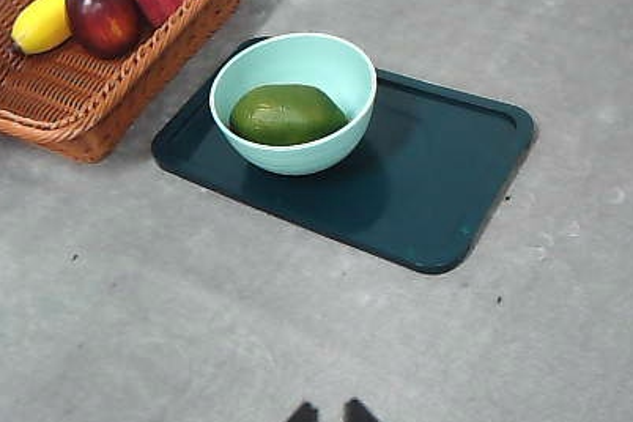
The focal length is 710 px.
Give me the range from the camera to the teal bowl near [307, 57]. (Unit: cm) About 53.7 centimetres.
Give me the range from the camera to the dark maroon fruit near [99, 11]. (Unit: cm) About 58.6 centimetres.
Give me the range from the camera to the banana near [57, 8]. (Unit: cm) About 60.9 centimetres.
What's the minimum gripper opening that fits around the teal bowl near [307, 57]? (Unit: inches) About 4.6 inches.
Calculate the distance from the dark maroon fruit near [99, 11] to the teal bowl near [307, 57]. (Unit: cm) About 18.6 centimetres.
